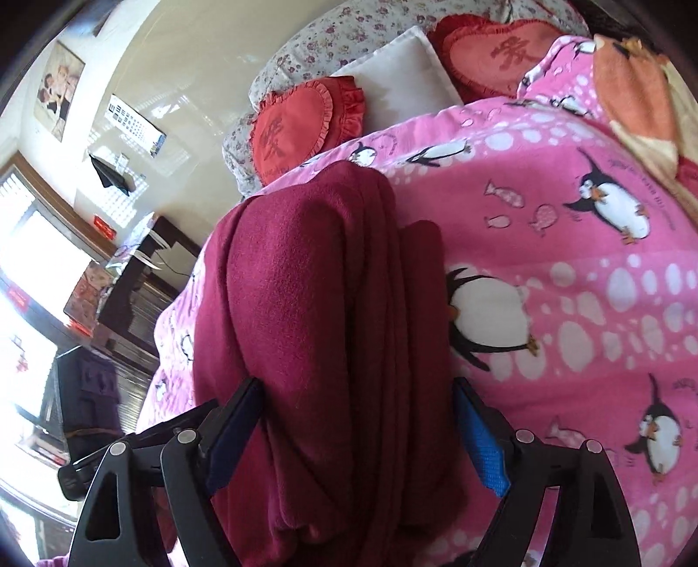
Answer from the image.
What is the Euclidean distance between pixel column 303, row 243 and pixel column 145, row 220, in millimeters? Just about 1984mm.
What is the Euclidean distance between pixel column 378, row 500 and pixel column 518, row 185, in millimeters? Just about 171mm.
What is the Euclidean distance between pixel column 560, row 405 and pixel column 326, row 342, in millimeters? Just about 101mm.
